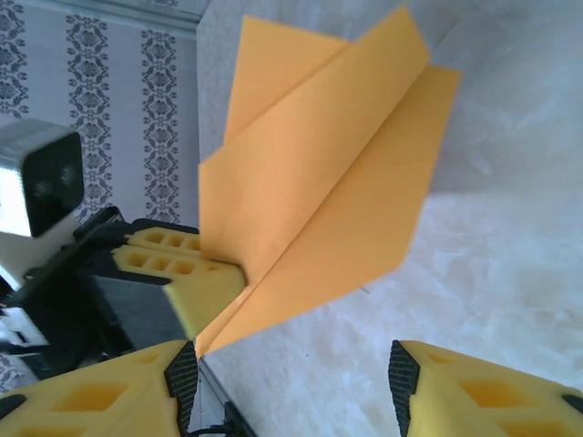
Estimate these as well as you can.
Is the spot at [146, 332] less than 80 mm away from where the picture was taken? Nope
Is the plane at [320, 191] less than 70 mm away from where the picture was taken? Nope
Is the spot at [305, 254] less than 100 mm away from where the picture was taken? Nope
Is the spot at [219, 82] less than 1000 mm away from where the picture was taken? Yep
Is the spot at [524, 134] less than 240 mm away from where the picture was taken? Yep
Is the spot at [323, 336] less than 150 mm away from where the picture was taken? Nope
